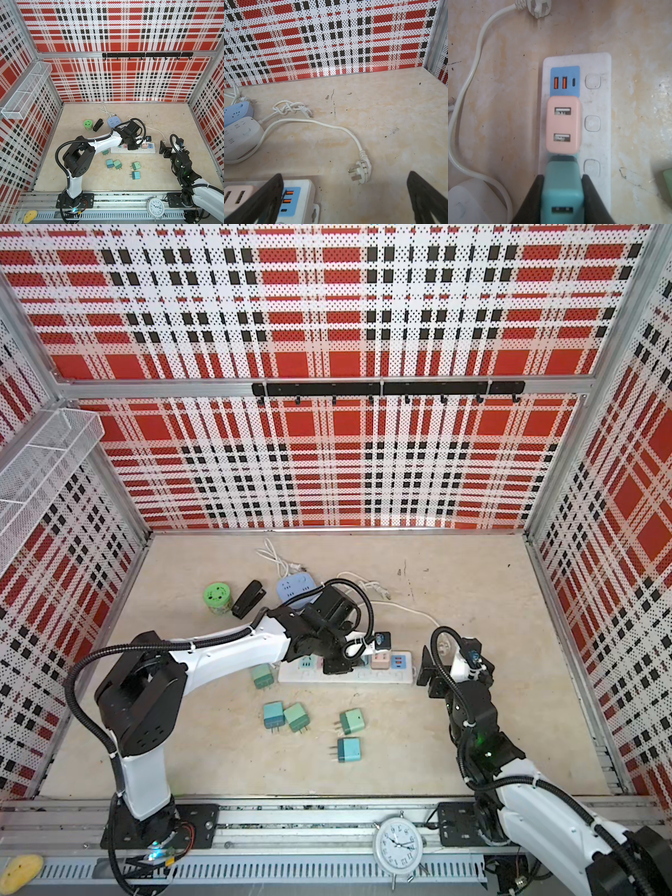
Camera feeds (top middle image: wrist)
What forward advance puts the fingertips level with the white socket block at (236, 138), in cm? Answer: 17 cm.
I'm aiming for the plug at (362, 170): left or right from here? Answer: Right.
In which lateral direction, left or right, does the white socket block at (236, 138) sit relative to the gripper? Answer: Left.
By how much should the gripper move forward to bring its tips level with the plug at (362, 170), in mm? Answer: 76 mm.
